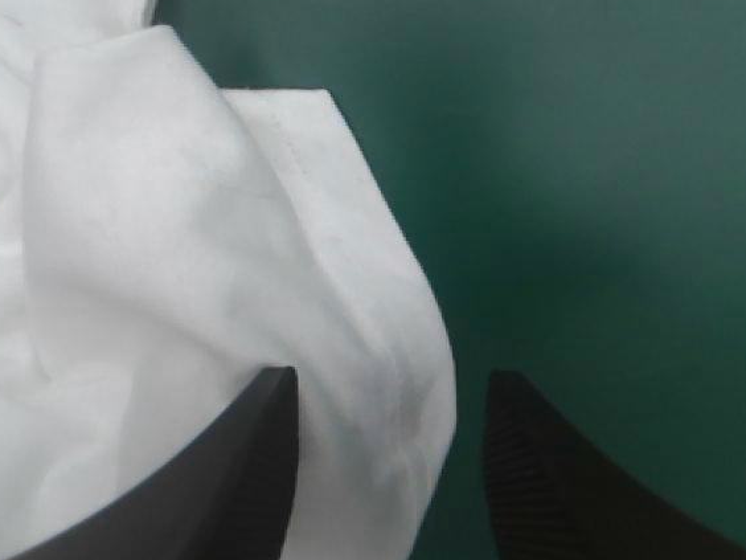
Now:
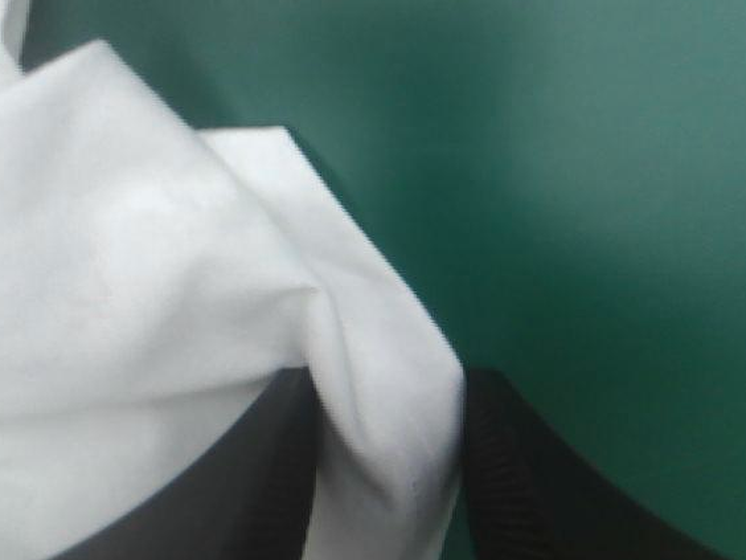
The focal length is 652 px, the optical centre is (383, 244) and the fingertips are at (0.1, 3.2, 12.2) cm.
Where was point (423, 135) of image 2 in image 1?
[432, 109]
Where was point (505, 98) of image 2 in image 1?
[498, 85]
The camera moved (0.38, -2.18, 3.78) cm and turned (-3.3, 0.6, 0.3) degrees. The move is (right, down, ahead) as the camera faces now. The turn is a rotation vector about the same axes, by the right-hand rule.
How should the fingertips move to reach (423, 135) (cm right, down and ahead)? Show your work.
Match in image 1: (432, 109)
Lens distortion: small
Without the rotation = (432, 109) rotated by (3.3, -0.6, -0.3) degrees = (425, 69)
Disparity in y = 69 - 135 = -66 px
Pixels from centre = 69 - 244 = -175 px
Depth = (focal length * move down - pixels from centre * move ahead) / disparity = (652 * (-2.18) - (-175) * 3.78) / (-66) = (-1421.36 - (-661.5)) / (-66) = -759.86 / (-66) = 11.5 cm
Right of the camera = (x - centre x) * depth / focal length = (423 - 383) * 11.5 / 652 = 0.7 cm
Down from the camera = (y - centre y) * depth / focal length = (135 - 244) * 11.5 / 652 = -1.9 cm
From the fingertips = (right, down, depth) - fingertips = (0.7, -1.9, 11.5) - (0.1, 3.2, 12.2) = (0.6, -5.1, -0.7) cm
Between the fingers? no
